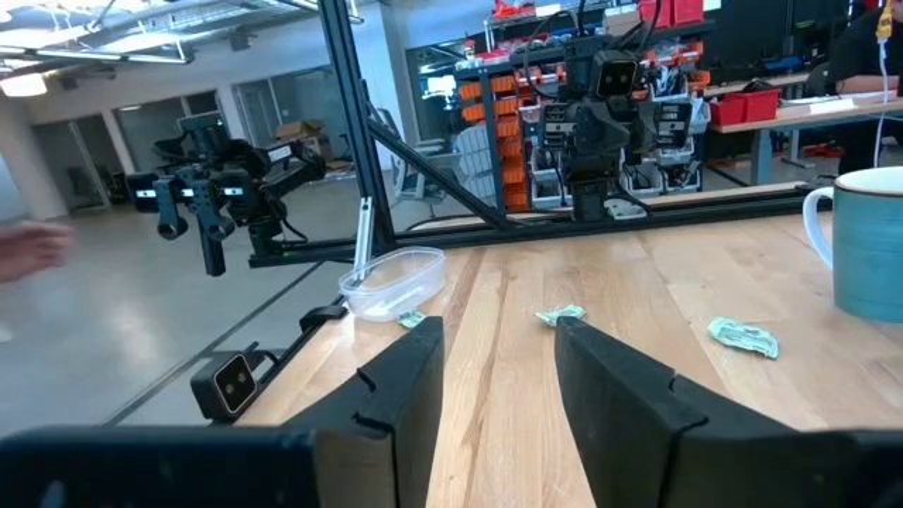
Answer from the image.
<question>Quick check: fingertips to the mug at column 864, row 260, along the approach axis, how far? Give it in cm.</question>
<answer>The mug at column 864, row 260 is 26.6 cm ahead.</answer>
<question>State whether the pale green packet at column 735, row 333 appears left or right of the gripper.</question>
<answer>right</answer>
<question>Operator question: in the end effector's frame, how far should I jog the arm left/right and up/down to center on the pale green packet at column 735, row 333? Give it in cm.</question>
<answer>Move the gripper 24.0 cm right and 15.1 cm down.</answer>
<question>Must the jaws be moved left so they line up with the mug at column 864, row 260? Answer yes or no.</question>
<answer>No.</answer>
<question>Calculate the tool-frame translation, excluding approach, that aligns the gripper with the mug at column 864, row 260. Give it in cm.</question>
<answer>To line the gripper up with the mug at column 864, row 260 in its own frame, it should move 34.0 cm right and 8.3 cm down.</answer>
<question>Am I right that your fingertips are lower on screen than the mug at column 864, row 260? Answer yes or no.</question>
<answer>Yes.</answer>
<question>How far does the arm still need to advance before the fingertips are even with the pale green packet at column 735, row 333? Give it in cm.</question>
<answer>About 25.9 cm.</answer>
